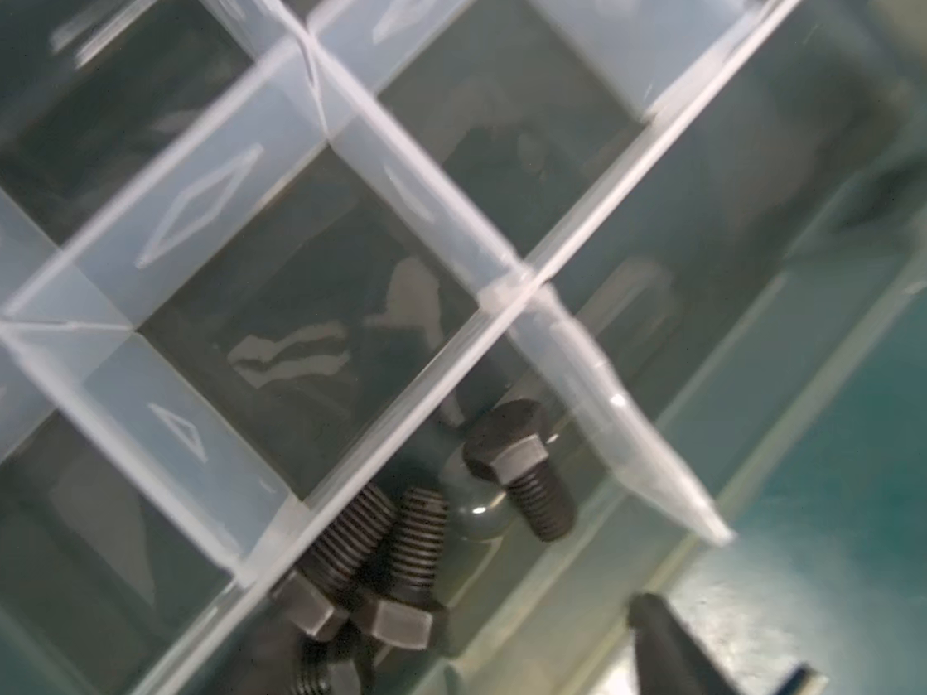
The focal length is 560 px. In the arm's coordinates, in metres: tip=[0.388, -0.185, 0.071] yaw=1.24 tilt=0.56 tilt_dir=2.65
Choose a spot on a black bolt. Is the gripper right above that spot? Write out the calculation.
Black bolt: pixel (356, 533)
Where the gripper would land: (437, 549)
Error right in the image: about -0.021 m
Error up in the image: about 0.005 m
Image right, in the arm's axes = (cos(yaw), sin(yaw)) = (cos(1.24), sin(1.24)) = (0.325, 0.946)
Image up, in the arm's axes = (-sin(yaw), cos(yaw)) = (-0.946, 0.325)
Move = error right * image right + error up * image up = -0.021 * (0.325, 0.946) + 0.005 * (-0.946, 0.325) = (-0.012, -0.018) m
New position = tip + move = (0.388, -0.185) + (-0.012, -0.018) = (0.376, -0.203) m
Length of the move = sqrt((-0.012)^2 + (-0.018)^2) = 0.022 m
Lined up (within 0.02 m)? 0.022 >= 0.02, so no
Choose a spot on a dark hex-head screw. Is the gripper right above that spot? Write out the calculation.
Dark hex-head screw: pixel (505, 446)
Where the gripper would land: (437, 549)
Error right in the image: about 0.016 m
Error up in the image: about 0.024 m
Image right, in the arm's axes = (cos(yaw), sin(yaw)) = (cos(1.24), sin(1.24)) = (0.325, 0.946)
Image up, in the arm's axes = (-sin(yaw), cos(yaw)) = (-0.946, 0.325)
Move = error right * image right + error up * image up = 0.016 * (0.325, 0.946) + 0.024 * (-0.946, 0.325) = (-0.018, 0.023) m
New position = tip + move = (0.388, -0.185) + (-0.018, 0.023) = (0.370, -0.162) m
Length of the move = sqrt((-0.018)^2 + 0.023^2) = 0.029 m
Lined up (within 0.02 m)? 0.029 >= 0.02, so no
